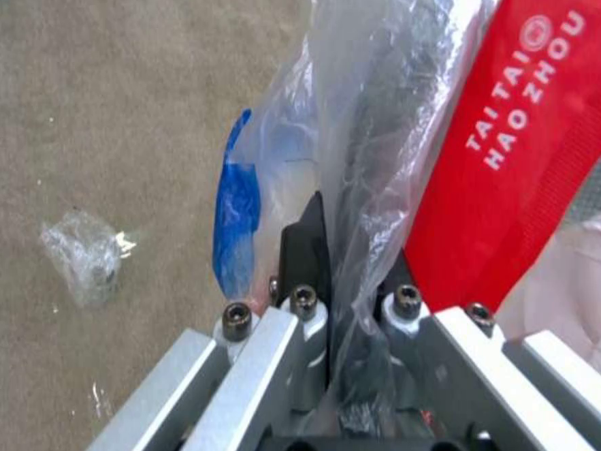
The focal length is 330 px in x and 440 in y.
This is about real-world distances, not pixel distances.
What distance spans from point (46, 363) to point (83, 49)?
1.396 ft

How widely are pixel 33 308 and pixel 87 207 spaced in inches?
5.12

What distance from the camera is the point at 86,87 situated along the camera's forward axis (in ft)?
1.916

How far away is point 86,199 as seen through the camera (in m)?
0.515

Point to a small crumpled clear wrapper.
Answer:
(86, 254)

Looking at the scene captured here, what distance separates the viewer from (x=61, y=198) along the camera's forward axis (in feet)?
1.632

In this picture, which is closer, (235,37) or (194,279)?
(194,279)

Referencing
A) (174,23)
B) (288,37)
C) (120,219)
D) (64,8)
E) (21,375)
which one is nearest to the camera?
(21,375)

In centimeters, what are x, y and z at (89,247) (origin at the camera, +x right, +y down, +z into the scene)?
(-28.8, 2.2, 45.3)

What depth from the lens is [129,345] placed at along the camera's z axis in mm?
476

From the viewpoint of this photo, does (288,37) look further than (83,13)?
Yes

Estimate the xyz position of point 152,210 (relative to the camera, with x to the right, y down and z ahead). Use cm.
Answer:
(-25.2, -1.9, 56.4)

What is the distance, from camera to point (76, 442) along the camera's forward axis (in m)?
0.416

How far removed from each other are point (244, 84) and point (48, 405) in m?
0.588

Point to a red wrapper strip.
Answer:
(521, 152)

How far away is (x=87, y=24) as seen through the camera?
631 mm

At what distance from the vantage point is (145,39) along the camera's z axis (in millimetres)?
689

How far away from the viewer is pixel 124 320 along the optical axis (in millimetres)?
482

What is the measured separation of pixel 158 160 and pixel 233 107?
20.4 cm
